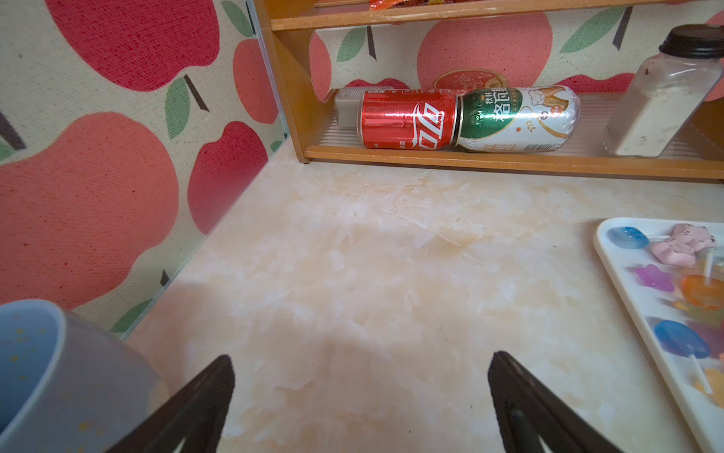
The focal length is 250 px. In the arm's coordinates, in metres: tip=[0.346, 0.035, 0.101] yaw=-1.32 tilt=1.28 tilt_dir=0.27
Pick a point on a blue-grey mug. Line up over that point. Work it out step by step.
Blue-grey mug: at (59, 372)
Going straight down, the gripper lands at: (370, 422)
Gap right in the image ≈ -0.127 m
Gap up in the image ≈ 0.003 m
Image right, in the arm's axes = (cos(yaw), sin(yaw)) = (cos(-1.32), sin(-1.32)) = (0.248, -0.969)
Image up, in the arm's axes = (-sin(yaw), cos(yaw)) = (0.969, 0.248)
Move = gap right × image right + gap up × image up = -0.127 × (0.248, -0.969) + 0.003 × (0.969, 0.248) = (-0.029, 0.124) m
New position = tip + move = (0.346, 0.035) + (-0.029, 0.124) = (0.317, 0.159) m
Distance to move = √((-0.029)² + 0.124²) = 0.127 m
Lined up before the move (within 0.02 m)? 0.127 ≥ 0.02, so no
